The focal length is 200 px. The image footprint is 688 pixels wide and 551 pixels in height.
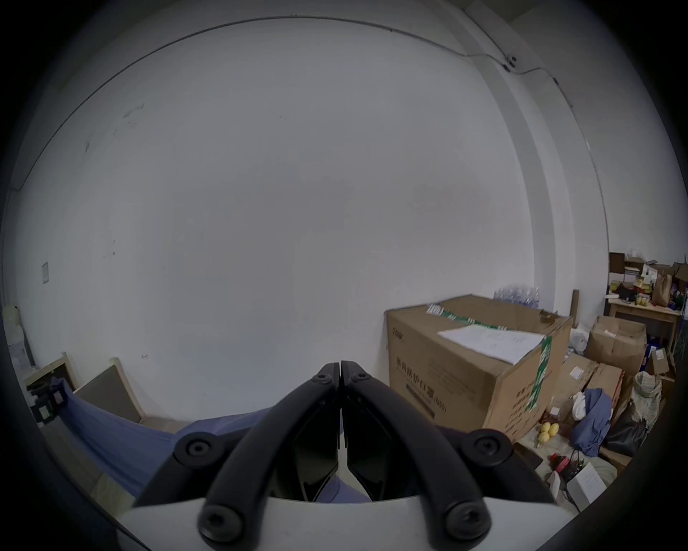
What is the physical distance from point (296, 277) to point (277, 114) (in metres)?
0.758

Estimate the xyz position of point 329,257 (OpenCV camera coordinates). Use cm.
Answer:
(-5.9, -7.6, 84.1)

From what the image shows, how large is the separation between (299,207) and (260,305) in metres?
0.428

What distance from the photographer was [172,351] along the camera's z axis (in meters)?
0.661

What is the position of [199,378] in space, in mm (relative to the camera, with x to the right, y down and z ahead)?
(-662, 469, 705)

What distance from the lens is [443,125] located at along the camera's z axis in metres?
0.848

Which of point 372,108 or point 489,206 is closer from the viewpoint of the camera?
point 372,108

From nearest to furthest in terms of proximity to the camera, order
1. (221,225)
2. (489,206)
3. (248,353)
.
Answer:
1. (221,225)
2. (248,353)
3. (489,206)

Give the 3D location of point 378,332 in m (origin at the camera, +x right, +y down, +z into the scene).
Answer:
(0.164, 0.267, 0.939)

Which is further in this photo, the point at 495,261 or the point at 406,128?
the point at 495,261

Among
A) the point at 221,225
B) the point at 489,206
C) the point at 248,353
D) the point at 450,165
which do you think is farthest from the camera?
the point at 489,206

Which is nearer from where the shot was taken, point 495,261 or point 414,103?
point 414,103

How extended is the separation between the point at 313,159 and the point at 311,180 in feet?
0.331

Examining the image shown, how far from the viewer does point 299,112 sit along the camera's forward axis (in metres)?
0.738

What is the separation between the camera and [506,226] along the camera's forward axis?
1038 millimetres

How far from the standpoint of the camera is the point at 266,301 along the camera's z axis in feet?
2.563

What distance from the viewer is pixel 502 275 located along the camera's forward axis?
3.560 feet

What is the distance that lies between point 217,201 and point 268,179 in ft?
0.747

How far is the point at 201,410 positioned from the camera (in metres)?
0.704

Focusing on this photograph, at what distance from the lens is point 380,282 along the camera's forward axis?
91.4 cm

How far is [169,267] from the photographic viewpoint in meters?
0.645

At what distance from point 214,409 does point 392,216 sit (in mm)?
1273

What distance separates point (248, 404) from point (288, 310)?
524mm
